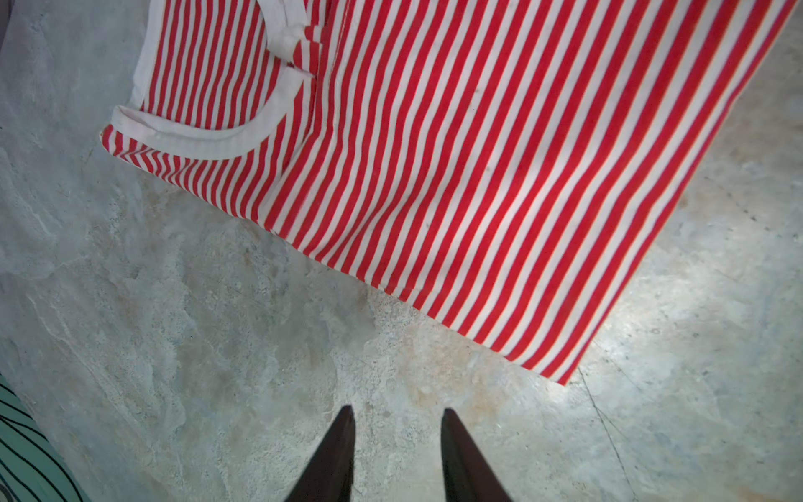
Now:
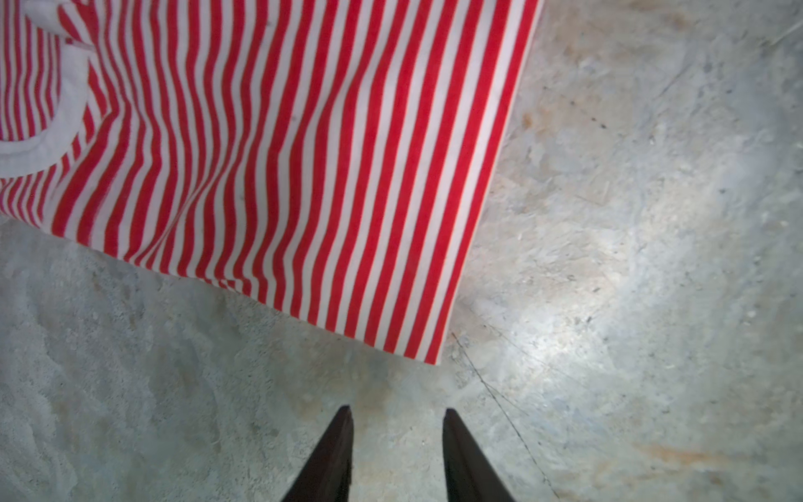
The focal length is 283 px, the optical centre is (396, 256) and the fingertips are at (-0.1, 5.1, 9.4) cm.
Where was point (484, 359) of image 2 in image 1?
[600, 388]
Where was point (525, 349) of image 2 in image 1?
[641, 387]
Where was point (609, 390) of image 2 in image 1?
[712, 435]
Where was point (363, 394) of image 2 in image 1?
[479, 397]
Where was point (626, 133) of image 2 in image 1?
[773, 228]
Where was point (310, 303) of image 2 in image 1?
[466, 317]
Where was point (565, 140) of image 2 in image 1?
[715, 223]
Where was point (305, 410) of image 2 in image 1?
[421, 400]
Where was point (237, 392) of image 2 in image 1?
[360, 373]
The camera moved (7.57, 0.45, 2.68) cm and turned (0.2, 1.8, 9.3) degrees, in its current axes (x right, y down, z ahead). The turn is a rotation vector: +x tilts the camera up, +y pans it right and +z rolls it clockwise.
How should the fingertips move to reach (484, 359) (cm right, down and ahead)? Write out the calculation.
In image 1: (600, 388)
Lens distortion: small
Without the rotation = (600, 388) rotated by (-0.2, -1.8, -9.3) degrees = (605, 353)
Shift in x = 605 - 484 = 121 px
Pixels from centre = 605 - 396 = 209 px
Depth = (focal length * move right - pixels from centre * move ahead) / shift = (283 * 7.57 - 209 * 2.68) / 121 = (2142.31 - 560.12) / 121 = 1582.19 / 121 = 13.1 cm
Right of the camera ~ 4.1 cm
Down from the camera ~ 4.5 cm
Offset = (right, down, depth) - fingertips = (4.1, 4.5, 13.1) - (-0.1, 5.1, 9.4) = (4.2, -0.6, 3.7) cm
Would the fingertips close on that exact spot? no
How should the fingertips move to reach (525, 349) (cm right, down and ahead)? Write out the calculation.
In image 1: (641, 387)
Lens distortion: small
Without the rotation = (641, 387) rotated by (-0.2, -1.8, -9.3) degrees = (644, 345)
Shift in x = 644 - 525 = 119 px
Pixels from centre = 644 - 396 = 248 px
Depth = (focal length * move right - pixels from centre * move ahead) / shift = (283 * 7.57 - 248 * 2.68) / 119 = (2142.31 - 664.64) / 119 = 1477.67 / 119 = 12.4 cm
Right of the camera ~ 5.7 cm
Down from the camera ~ 3.8 cm
Offset = (right, down, depth) - fingertips = (5.7, 3.8, 12.4) - (-0.1, 5.1, 9.4) = (5.8, -1.3, 3.0) cm
Would the fingertips close on that exact spot? no
